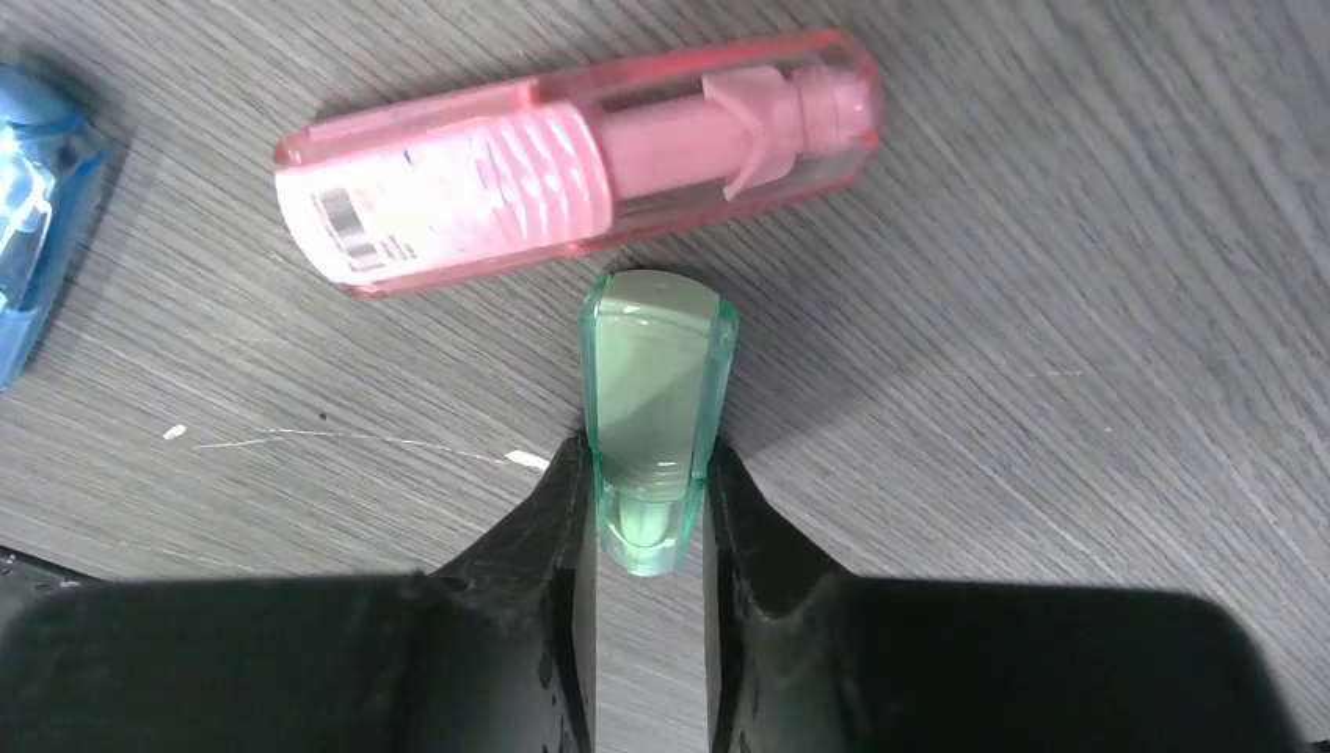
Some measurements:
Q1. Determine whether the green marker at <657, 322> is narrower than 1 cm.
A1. Nope.

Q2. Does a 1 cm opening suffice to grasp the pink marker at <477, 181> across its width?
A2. Nope.

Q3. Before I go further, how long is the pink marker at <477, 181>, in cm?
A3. 8.4

